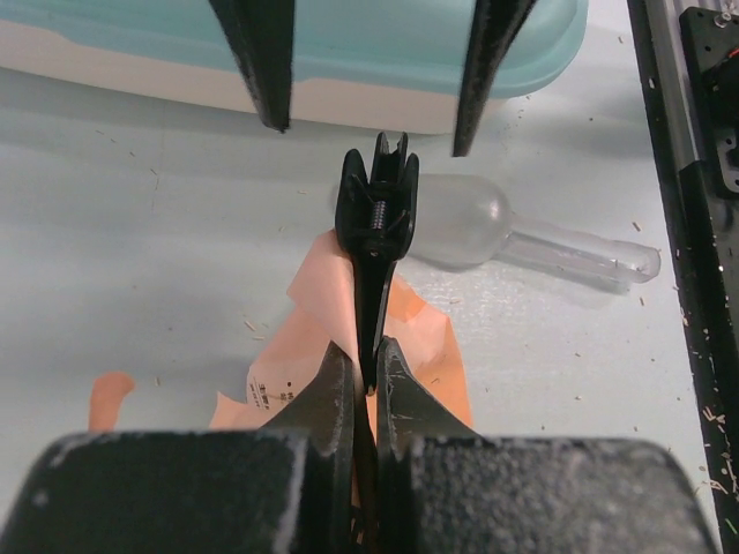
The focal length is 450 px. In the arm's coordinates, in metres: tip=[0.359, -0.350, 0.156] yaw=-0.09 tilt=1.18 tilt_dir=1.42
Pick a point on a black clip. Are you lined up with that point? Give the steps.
Black clip: at (375, 214)
Spot straight below the gripper: (367, 334)
Gap right in the picture ~ 0.000 m
Gap up in the picture ~ 0.034 m
Picture right, in the arm's axes = (cos(yaw), sin(yaw)) = (cos(-0.09), sin(-0.09)) = (0.996, -0.090)
Picture up, in the arm's axes = (-sin(yaw), cos(yaw)) = (0.090, 0.996)
Move = gap right * picture right + gap up * picture up = 0.000 * (0.996, -0.090) + 0.034 * (0.090, 0.996) = (0.003, 0.034) m
Target = tip + move = (0.359, -0.350) + (0.003, 0.034) = (0.362, -0.316) m
Length of the move = sqrt(0.003**2 + 0.034**2) = 0.034 m
Lined up (within 0.02 m)? 0.034 >= 0.02, so no
